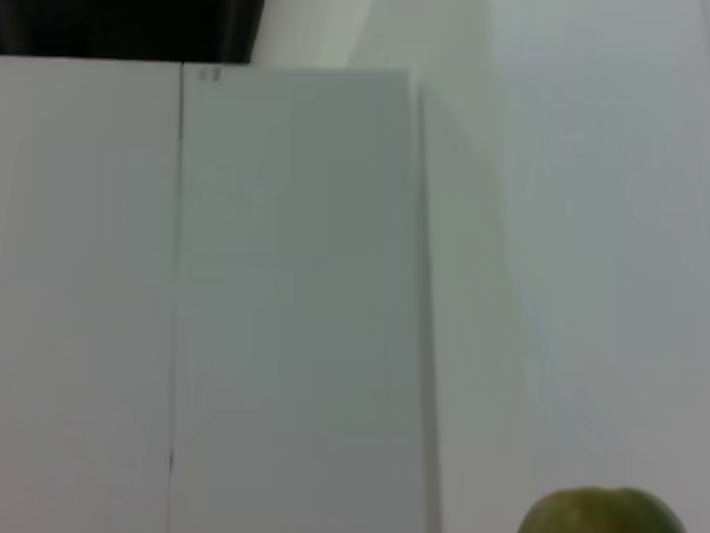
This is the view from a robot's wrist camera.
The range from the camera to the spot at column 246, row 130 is 1145mm.
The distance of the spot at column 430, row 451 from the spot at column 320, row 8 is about 911mm.
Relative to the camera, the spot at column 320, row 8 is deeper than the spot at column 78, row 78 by 587mm.
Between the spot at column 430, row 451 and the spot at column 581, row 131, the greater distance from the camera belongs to the spot at column 430, row 451.
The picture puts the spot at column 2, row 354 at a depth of 1044mm.
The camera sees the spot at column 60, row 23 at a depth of 4050mm.
